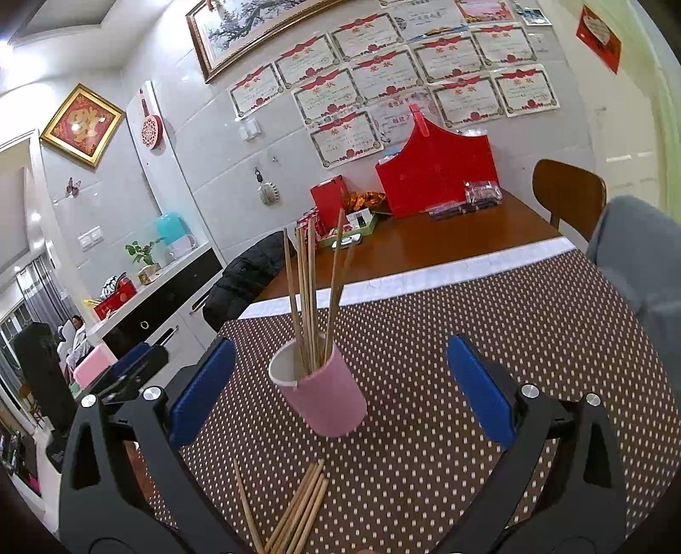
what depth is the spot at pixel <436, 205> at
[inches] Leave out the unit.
33.6
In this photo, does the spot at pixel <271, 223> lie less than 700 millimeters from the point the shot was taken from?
no
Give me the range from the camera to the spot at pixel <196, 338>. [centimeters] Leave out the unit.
120.4
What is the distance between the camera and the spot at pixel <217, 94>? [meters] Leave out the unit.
1.026
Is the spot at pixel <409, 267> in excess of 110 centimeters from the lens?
no
